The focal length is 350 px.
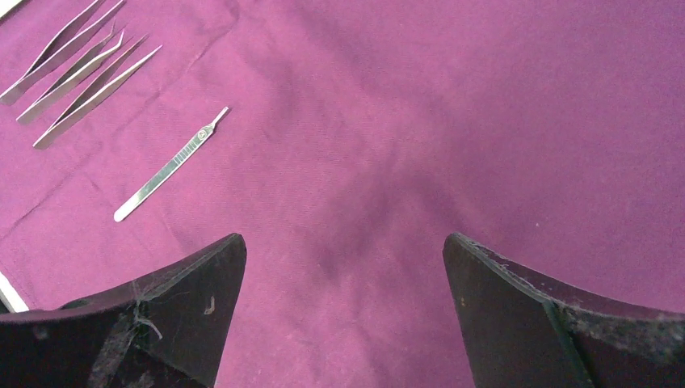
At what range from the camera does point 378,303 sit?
0.246 m

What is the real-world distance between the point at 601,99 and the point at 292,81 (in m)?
0.224

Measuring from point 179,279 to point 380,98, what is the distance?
0.206 meters

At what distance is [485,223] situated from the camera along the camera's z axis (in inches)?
9.57

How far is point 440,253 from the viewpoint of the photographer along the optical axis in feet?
0.802

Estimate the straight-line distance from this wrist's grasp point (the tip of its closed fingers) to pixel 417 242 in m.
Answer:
0.111

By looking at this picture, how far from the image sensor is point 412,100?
0.258m

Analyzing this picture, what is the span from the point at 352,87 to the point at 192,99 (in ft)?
0.422

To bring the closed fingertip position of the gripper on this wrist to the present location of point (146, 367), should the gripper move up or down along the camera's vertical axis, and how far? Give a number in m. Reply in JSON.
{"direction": "down", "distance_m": 0.019}

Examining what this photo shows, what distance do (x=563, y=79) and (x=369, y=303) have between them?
0.211 m

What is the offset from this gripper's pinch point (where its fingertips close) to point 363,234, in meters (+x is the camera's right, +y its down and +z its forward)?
(0.014, 0.008, 0.102)

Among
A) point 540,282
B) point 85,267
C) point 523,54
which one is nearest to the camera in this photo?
point 540,282

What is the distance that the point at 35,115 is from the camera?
292mm

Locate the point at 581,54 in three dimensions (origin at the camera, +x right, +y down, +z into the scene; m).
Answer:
(0.169, -0.103, 0.248)

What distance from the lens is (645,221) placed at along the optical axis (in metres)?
0.231

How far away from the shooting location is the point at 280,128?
0.877 feet

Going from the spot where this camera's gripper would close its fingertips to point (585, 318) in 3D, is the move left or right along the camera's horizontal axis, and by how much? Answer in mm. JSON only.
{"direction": "right", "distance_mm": 44}

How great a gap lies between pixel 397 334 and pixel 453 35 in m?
0.221

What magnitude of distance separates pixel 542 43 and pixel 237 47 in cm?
23.1

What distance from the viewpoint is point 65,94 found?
293mm

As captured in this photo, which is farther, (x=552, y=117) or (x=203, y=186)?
(x=203, y=186)

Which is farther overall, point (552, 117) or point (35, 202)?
point (35, 202)

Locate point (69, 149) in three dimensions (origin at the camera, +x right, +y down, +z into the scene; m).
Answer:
(-0.229, -0.040, 0.286)

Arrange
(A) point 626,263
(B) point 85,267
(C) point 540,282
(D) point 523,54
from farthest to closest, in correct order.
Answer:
(B) point 85,267
(D) point 523,54
(A) point 626,263
(C) point 540,282

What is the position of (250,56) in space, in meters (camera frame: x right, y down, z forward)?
(-0.076, -0.113, 0.277)

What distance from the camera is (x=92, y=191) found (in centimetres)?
27.9
